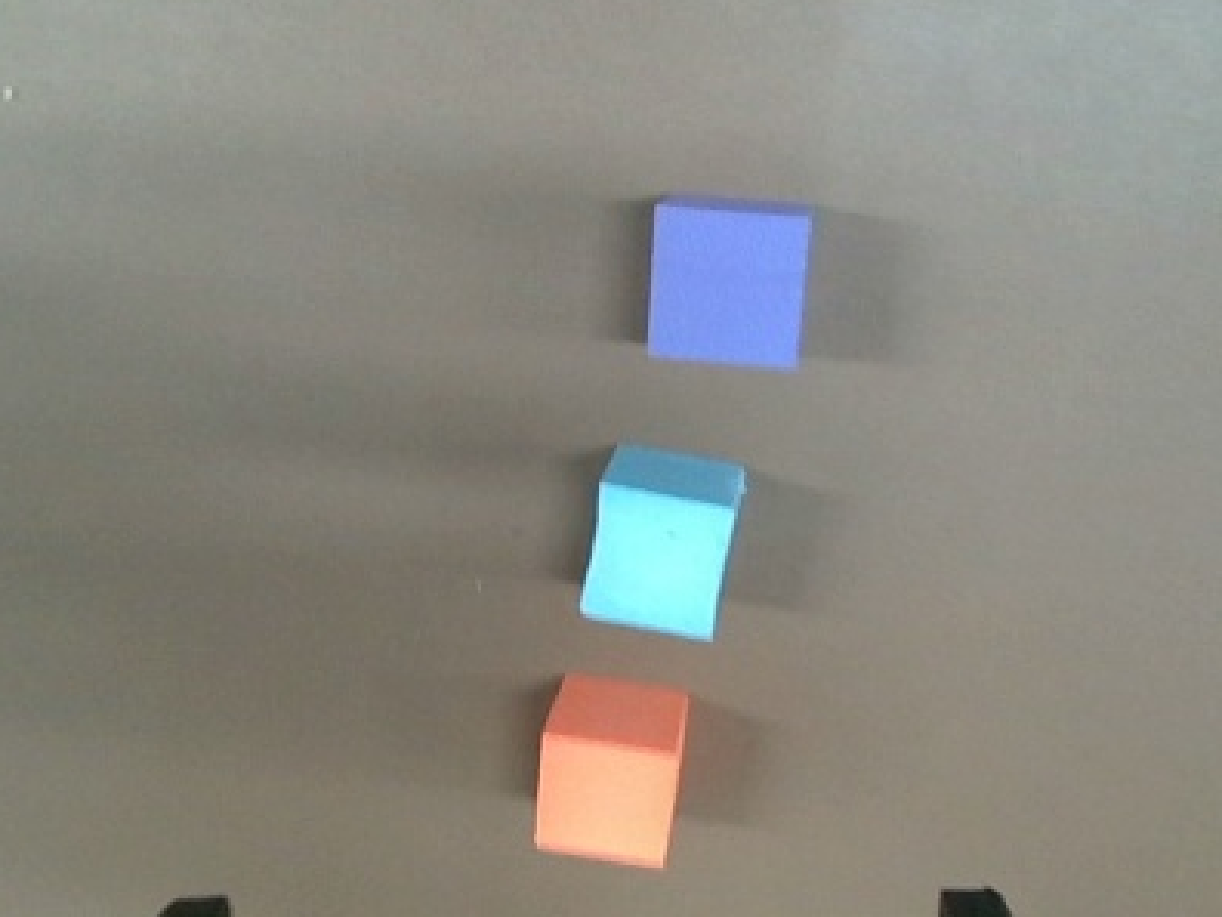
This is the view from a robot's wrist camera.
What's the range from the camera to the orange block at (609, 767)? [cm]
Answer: Approximately 54.3 cm
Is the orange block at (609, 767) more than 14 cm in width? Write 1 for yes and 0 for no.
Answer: 0
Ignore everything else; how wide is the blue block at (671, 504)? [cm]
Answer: Approximately 5.6 cm
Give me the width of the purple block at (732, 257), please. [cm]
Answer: Approximately 5.8 cm
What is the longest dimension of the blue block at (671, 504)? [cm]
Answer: Approximately 8.1 cm
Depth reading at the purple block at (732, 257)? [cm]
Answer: Approximately 45.8 cm
